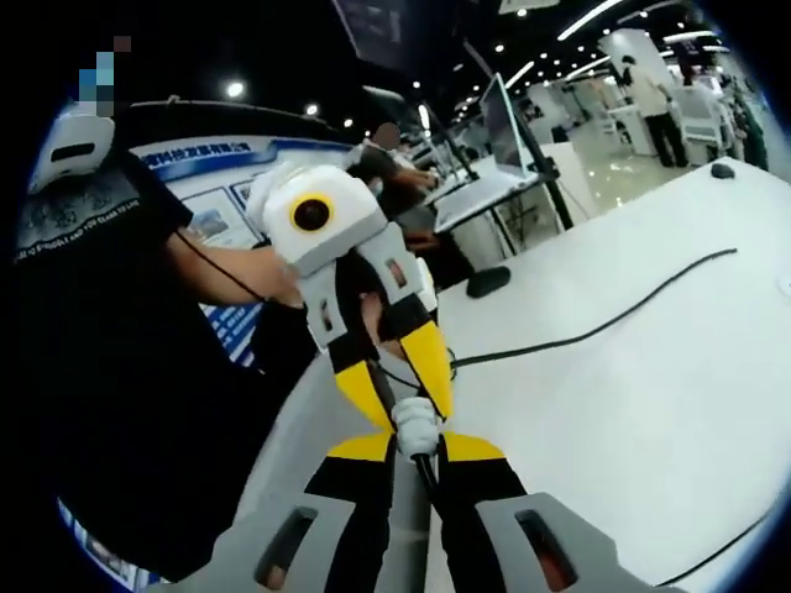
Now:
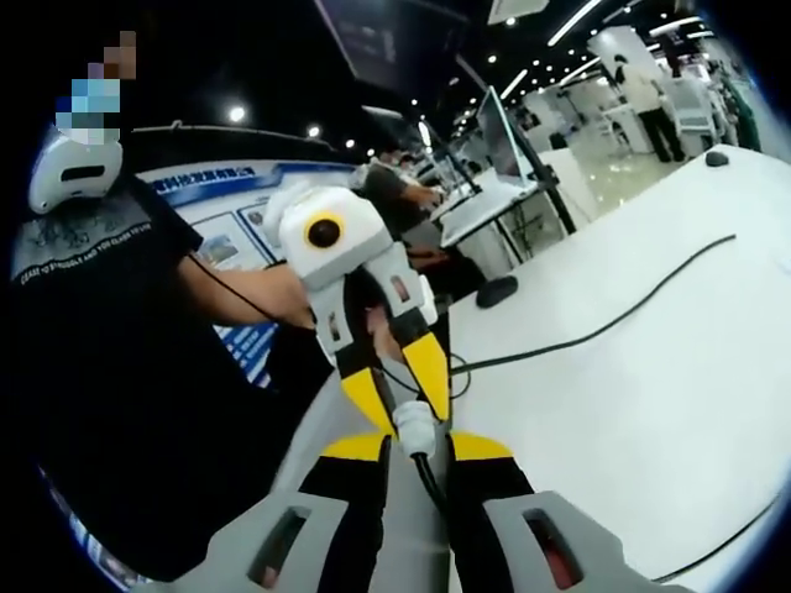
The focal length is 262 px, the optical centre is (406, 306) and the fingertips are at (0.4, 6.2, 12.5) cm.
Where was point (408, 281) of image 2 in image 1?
[405, 264]
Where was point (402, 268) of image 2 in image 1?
[398, 251]
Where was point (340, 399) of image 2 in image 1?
[325, 382]
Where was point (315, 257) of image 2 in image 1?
[303, 240]
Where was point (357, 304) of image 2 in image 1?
[350, 290]
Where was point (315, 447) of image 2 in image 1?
[299, 431]
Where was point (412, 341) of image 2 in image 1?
[410, 330]
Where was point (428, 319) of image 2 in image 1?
[427, 306]
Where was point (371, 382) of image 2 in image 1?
[367, 376]
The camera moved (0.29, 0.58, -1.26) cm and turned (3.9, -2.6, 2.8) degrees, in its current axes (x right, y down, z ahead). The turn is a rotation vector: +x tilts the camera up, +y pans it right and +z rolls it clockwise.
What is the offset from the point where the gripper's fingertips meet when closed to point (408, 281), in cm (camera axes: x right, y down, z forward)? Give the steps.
In image 1: (405, 264)
Lens distortion: small
Without the rotation = (405, 264) rotated by (-3.9, 2.6, -2.8) degrees = (415, 282)
Shift in x = 415 - 408 = 7 px, too small to triangulate
Depth ≈ 17.5 cm
Right of the camera = (x - centre x) * depth / focal length = (408 - 406) * 17.5 / 262 = 0.1 cm
Down from the camera = (y - centre y) * depth / focal length = (281 - 306) * 17.5 / 262 = -1.7 cm
From the fingertips = (right, down, depth) - fingertips = (0.1, -1.7, 17.5) - (0.4, 6.2, 12.5) = (-0.3, -7.9, 5.0) cm
Between the fingers? no
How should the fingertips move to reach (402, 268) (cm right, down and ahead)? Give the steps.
In image 1: (398, 251)
Lens distortion: small
Without the rotation = (398, 251) rotated by (-3.9, 2.6, -2.8) degrees = (408, 270)
Shift in x = 408 - 402 = 6 px, too small to triangulate
Depth ≈ 17.8 cm
Right of the camera = (x - centre x) * depth / focal length = (402 - 406) * 17.8 / 262 = -0.3 cm
Down from the camera = (y - centre y) * depth / focal length = (268 - 306) * 17.8 / 262 = -2.6 cm
From the fingertips = (right, down, depth) - fingertips = (-0.3, -2.6, 17.8) - (0.4, 6.2, 12.5) = (-0.7, -8.8, 5.3) cm
Between the fingers? no
